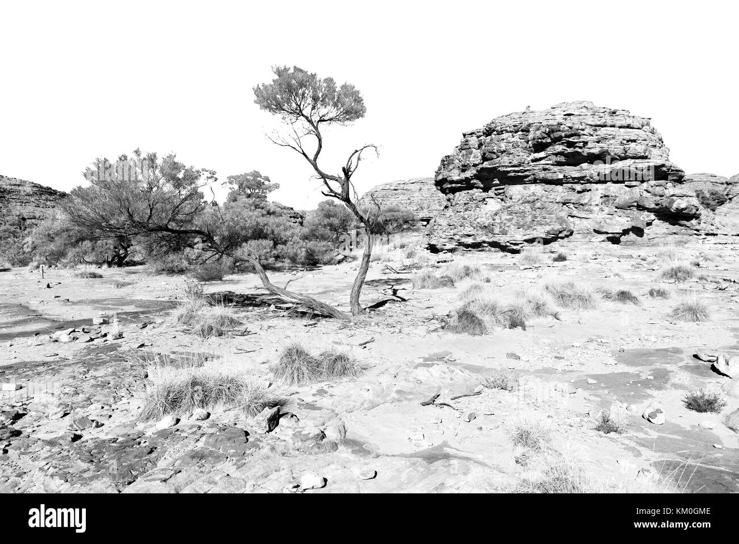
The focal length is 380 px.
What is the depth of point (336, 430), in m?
3.900
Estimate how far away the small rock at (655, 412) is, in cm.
416.8
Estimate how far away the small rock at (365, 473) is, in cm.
313.3
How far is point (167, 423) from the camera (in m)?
3.953
